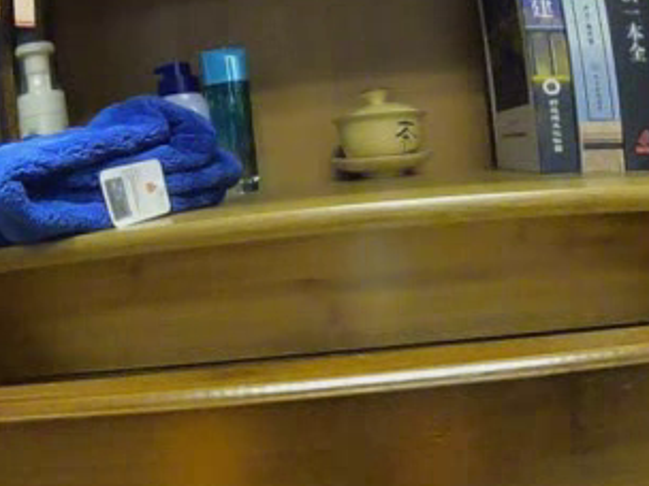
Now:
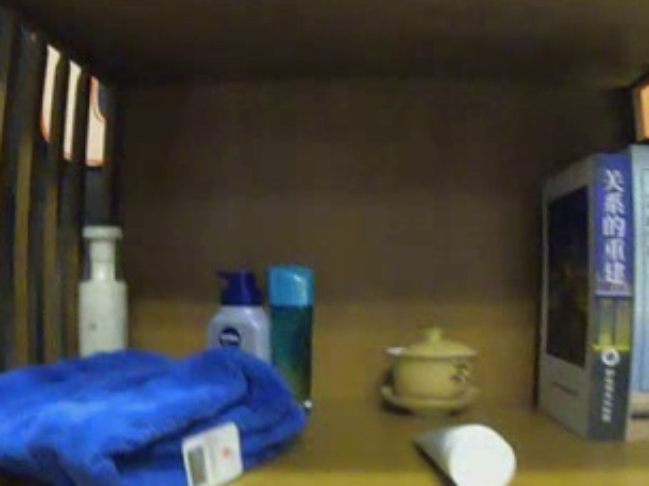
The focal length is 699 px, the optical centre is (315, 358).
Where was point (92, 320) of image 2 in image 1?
[32, 128]
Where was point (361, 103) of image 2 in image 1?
out of view
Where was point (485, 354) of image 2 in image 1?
[433, 113]
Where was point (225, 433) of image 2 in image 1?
[147, 168]
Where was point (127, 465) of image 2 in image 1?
[39, 191]
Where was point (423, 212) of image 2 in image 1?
out of view
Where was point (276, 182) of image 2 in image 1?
out of view
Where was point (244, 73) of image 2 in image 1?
out of view
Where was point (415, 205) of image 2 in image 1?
out of view
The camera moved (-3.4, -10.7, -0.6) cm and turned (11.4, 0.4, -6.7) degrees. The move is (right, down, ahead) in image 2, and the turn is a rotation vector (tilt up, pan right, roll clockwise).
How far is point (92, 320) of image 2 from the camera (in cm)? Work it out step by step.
In image 1: (32, 128)
Lens distortion: too large to triangulate
Depth by eye ≈ 60.1 cm
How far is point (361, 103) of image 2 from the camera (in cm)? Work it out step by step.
In image 1: out of view, so can't triangulate
Depth by eye ≈ 68.7 cm
